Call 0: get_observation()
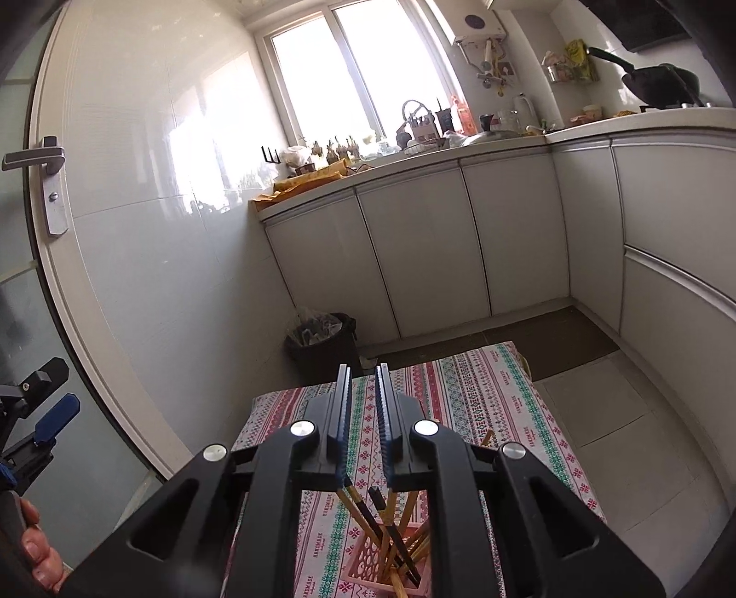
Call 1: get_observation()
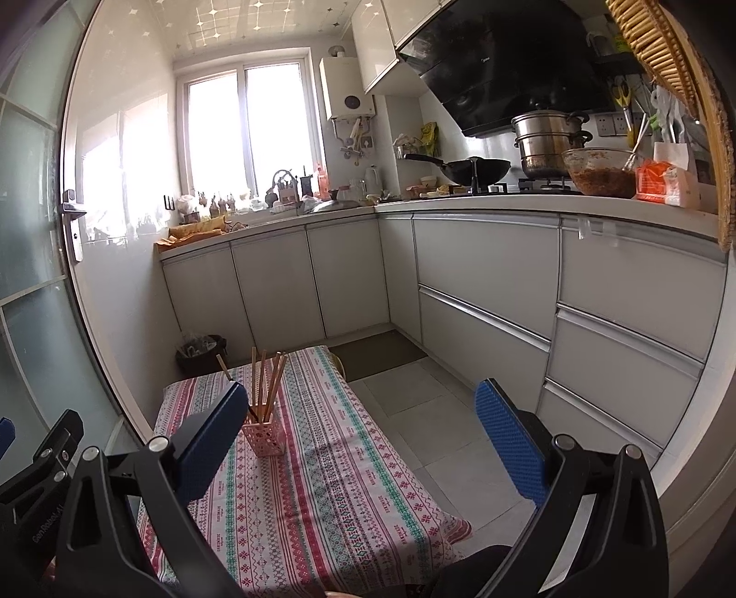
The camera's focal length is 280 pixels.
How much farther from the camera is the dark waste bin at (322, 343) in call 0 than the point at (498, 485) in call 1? 11.4 inches
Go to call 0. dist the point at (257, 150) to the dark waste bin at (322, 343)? 37.7 inches
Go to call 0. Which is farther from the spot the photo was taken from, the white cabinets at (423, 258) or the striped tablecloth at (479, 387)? the white cabinets
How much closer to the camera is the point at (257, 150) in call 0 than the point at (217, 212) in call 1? 22.5 inches
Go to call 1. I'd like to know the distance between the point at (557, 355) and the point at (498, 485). 16.7 inches
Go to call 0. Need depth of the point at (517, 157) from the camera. 33.3 inches
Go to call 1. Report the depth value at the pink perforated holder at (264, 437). 20.7 inches
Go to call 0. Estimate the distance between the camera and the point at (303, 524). 12.5 inches
